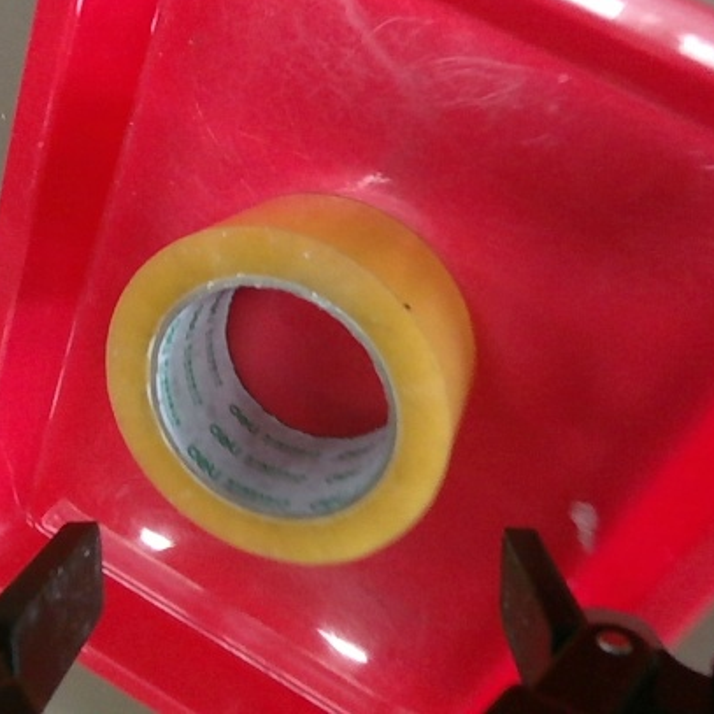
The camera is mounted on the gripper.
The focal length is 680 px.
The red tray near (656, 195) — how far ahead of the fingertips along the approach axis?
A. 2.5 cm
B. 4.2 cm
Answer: B
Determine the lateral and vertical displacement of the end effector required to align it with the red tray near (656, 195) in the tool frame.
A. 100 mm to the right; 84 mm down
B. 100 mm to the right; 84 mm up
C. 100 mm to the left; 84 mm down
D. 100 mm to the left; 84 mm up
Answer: B
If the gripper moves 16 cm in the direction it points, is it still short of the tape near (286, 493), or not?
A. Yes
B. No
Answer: B
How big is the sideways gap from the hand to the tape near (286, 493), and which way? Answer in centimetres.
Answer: 1.0 cm to the left
